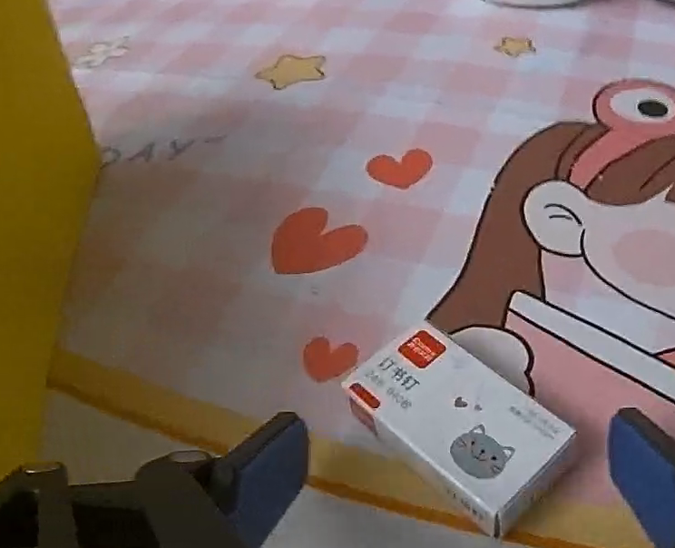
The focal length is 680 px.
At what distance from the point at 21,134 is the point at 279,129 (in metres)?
0.115

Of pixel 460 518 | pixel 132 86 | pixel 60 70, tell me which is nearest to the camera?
pixel 460 518

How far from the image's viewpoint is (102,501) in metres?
0.090

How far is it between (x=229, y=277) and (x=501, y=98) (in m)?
0.142

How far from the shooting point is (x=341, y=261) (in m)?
0.227

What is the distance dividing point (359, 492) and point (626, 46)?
0.845ft

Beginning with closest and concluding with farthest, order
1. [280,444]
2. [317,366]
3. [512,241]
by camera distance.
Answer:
1. [280,444]
2. [317,366]
3. [512,241]

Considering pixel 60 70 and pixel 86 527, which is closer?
pixel 86 527

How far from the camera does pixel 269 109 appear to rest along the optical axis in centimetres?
30.3

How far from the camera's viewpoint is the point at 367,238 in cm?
23.4

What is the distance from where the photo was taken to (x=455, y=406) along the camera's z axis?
0.162 m

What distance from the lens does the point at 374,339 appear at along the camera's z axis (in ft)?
0.663

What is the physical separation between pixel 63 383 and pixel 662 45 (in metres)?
0.309

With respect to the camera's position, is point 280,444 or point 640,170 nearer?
point 280,444

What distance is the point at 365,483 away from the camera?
6.69 inches

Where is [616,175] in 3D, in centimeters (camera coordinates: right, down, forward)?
(10.4, -3.7, 23.7)

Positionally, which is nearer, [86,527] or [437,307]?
[86,527]

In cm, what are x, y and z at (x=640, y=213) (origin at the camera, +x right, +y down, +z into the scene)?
(10.6, -2.1, 22.2)

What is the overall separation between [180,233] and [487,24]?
19.7cm

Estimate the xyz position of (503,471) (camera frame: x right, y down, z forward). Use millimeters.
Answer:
(37, 46, 149)

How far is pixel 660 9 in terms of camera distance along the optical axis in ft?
1.080

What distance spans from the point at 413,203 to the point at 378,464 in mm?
104

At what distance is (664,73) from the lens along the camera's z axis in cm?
28.4
